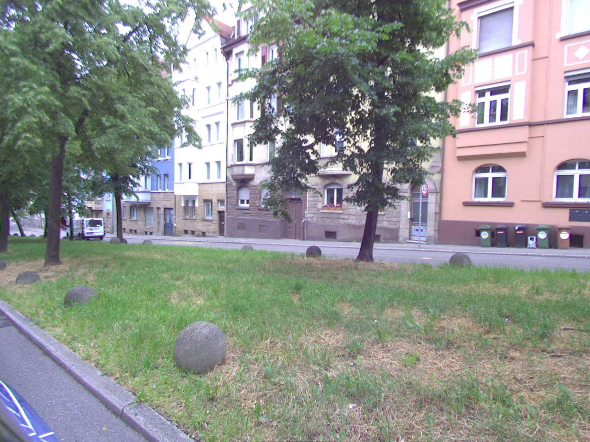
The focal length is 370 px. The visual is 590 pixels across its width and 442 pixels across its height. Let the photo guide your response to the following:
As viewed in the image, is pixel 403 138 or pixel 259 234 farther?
pixel 259 234

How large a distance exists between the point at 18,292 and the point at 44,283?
91cm

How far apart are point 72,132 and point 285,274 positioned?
18.3 feet

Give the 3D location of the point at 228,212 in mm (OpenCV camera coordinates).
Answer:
(-5431, -662, 30202)

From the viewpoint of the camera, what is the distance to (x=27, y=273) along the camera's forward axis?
1049cm

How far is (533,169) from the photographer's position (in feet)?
49.2

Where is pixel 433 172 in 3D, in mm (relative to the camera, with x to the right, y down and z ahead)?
(2627, -889, 6895)

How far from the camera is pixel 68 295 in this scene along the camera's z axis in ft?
22.8

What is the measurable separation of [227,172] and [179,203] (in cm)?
827

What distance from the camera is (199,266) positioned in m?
9.21

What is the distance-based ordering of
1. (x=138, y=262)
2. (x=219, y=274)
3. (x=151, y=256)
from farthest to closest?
(x=151, y=256)
(x=138, y=262)
(x=219, y=274)

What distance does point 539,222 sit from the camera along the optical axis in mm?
14874

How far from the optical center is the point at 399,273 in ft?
23.4

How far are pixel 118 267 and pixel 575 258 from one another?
13955 mm

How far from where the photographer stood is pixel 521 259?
38.6 feet

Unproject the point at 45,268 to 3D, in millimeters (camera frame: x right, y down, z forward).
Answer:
(-7026, 1297, 10659)

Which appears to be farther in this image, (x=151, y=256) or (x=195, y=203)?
(x=195, y=203)

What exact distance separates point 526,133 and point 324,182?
1117 cm

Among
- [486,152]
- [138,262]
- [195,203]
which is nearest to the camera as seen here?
[138,262]

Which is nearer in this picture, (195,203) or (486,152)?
(486,152)

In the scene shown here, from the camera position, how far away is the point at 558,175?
14.8 m

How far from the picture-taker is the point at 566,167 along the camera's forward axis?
14699 millimetres

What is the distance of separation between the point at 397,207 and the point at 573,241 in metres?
11.2
